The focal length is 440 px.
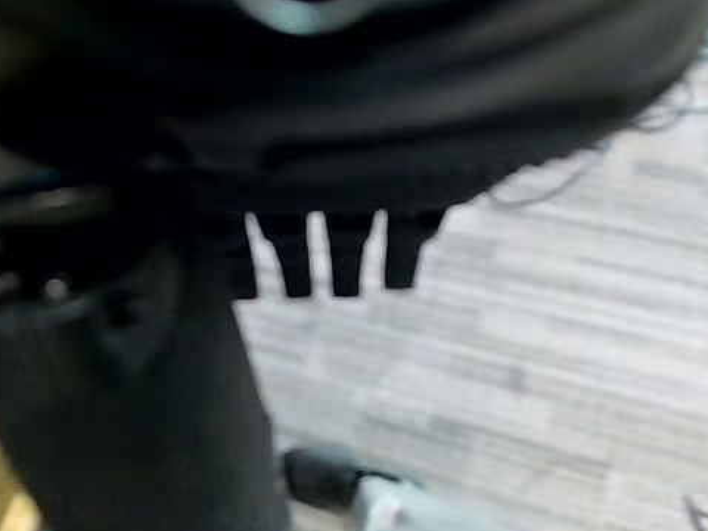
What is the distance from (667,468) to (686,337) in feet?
0.55

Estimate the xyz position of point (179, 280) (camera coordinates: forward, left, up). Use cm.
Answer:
(7.3, 2.9, -0.3)

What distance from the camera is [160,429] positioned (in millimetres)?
77

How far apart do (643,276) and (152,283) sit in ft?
2.27

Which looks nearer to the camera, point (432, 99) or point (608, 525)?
point (432, 99)

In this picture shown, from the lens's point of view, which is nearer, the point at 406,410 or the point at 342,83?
the point at 342,83

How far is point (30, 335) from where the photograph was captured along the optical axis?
62 mm

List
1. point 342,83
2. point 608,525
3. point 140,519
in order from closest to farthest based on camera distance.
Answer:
point 342,83, point 140,519, point 608,525

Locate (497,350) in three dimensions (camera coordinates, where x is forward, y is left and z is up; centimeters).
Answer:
(59.0, -19.0, -11.4)

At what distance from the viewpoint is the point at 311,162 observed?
0.06m

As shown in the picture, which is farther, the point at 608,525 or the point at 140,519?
the point at 608,525

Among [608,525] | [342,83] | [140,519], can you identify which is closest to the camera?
[342,83]

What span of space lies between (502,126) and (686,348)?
2.186 feet

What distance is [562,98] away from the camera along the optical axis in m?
0.06

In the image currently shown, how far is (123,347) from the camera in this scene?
6.9 cm

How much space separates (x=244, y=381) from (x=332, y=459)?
1.580 feet

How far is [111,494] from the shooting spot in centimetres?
7.9

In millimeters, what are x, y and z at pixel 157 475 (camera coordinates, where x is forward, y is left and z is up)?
(80, 37, -40)

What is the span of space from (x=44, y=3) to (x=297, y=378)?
580mm

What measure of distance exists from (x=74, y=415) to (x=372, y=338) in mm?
548

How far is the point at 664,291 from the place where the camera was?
606 mm

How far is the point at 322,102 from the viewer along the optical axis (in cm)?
5.6

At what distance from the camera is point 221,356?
0.282 ft
